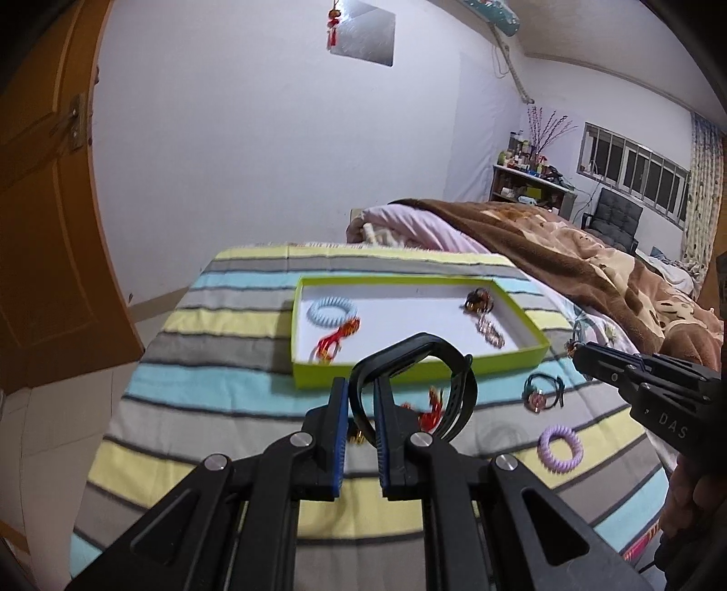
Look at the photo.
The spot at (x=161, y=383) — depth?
The depth is 218mm.

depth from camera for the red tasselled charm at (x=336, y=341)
Looks like 292mm.

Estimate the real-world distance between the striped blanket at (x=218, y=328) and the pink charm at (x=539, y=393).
It comes to 360mm.

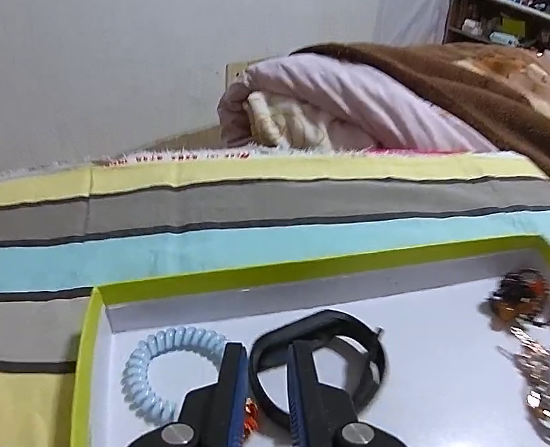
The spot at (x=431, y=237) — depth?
The depth is 279mm.

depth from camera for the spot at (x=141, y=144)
Looks like 1260mm.

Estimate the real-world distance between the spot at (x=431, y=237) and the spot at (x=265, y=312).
It comes to 141mm.

